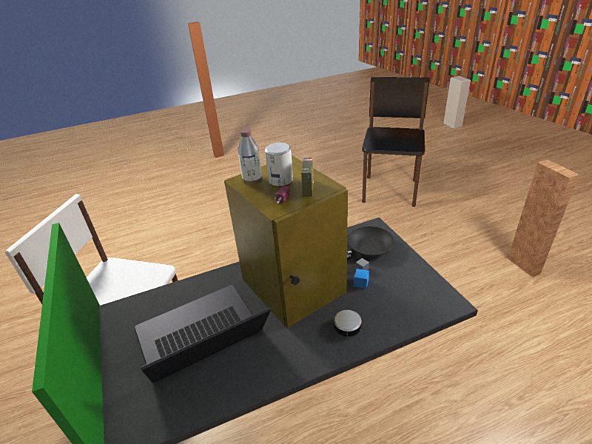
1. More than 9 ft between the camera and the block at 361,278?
no
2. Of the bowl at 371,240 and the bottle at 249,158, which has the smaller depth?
the bottle
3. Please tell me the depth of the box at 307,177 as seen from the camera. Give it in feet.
around 3.7 ft
